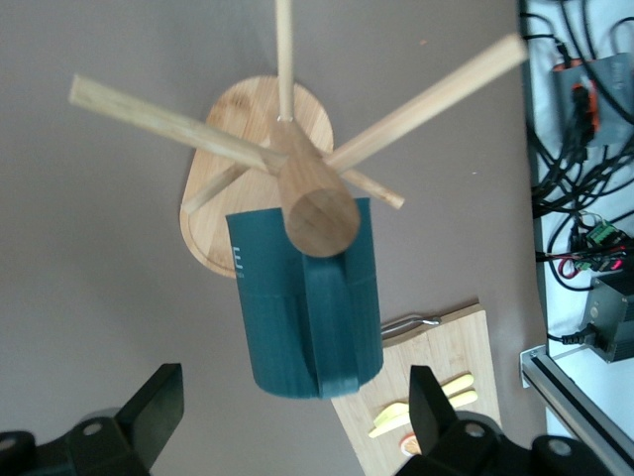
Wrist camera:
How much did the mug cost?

Can't tell from the photo

Can you tell how much farther the camera is from the spot at pixel (109, 365) than from the cup @ (297, 316)? In centimetres, please.

The gap is 29.6 cm.

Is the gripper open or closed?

Open

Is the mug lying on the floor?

No, it's hanging on a wooden rack

